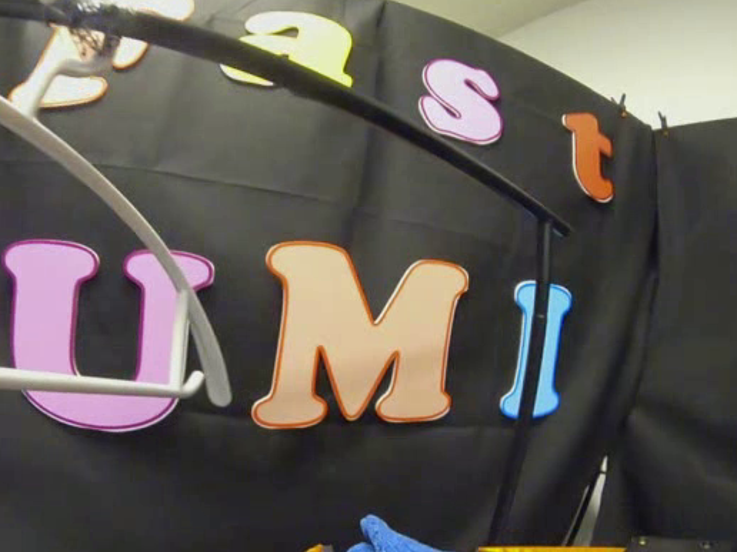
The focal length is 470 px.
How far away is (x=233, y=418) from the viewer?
0.561 metres

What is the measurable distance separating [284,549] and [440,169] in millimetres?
743

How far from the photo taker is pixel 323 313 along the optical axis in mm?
629

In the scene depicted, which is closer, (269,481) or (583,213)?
(269,481)

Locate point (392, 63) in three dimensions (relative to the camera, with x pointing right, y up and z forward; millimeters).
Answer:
(49, 458, 776)

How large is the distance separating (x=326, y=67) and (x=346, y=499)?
31.30 inches

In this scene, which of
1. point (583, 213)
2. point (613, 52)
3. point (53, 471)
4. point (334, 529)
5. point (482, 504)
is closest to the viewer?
point (53, 471)

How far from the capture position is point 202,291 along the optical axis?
581 millimetres

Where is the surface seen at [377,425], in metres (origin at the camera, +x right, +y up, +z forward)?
(0.016, -0.251, 0.643)

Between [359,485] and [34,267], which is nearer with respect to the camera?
[34,267]

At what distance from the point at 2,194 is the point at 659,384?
1254 millimetres

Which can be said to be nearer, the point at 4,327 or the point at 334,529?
the point at 4,327

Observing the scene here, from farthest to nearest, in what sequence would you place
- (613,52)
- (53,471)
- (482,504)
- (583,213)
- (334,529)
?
1. (613,52)
2. (583,213)
3. (482,504)
4. (334,529)
5. (53,471)

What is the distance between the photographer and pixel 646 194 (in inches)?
37.31

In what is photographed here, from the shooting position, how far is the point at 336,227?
2.210 feet

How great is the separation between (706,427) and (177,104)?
1201 millimetres

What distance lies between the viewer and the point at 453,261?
2.449ft

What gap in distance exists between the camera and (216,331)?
57.7 centimetres

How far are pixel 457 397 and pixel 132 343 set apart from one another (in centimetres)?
50.7

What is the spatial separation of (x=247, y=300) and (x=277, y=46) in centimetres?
49.6

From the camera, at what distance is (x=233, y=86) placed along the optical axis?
648 mm

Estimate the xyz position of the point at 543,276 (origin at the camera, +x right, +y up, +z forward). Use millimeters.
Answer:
(169, 4, 421)

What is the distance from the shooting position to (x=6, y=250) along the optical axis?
0.485 meters
